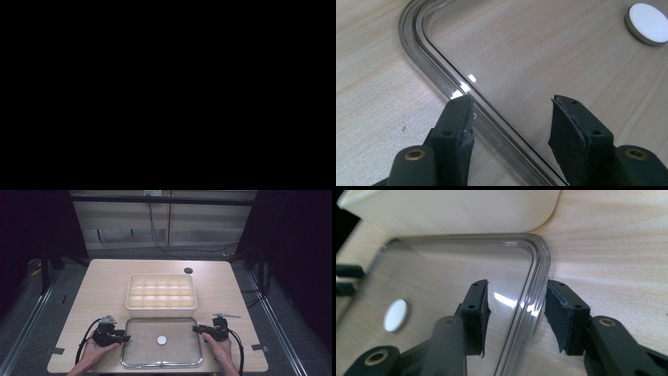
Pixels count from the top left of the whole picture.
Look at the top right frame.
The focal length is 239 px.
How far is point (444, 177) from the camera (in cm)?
7.0
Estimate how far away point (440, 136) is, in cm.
6.9
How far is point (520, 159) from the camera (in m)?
0.12
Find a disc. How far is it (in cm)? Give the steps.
Position in the image: (648, 22)
Edge pixels: (630, 6), (666, 42)
Apparent size = √((666 - 630)² + (42 - 6)²) = 51 px
Real size ≈ 3.6 cm
Distance = focal length · real size / apparent size = 239 · 3.6 / 51 = 16.9 cm
